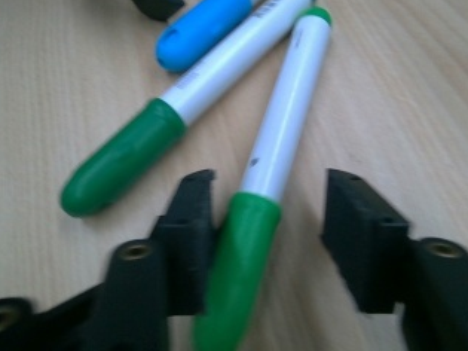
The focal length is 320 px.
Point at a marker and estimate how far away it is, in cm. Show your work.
Position in the image: (107, 174)
Opposite edges: (174, 86), (200, 115)
Size in pixels = sqrt((200 - 174)^2 + (115 - 86)^2) = 39 px
True size ≈ 1.3 cm
Distance from the camera = focal length * true size / size in pixels = 320 * 1.3 / 39 = 10.7 cm
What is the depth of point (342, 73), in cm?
13.6
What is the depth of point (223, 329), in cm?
7.5
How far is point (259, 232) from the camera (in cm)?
9.5
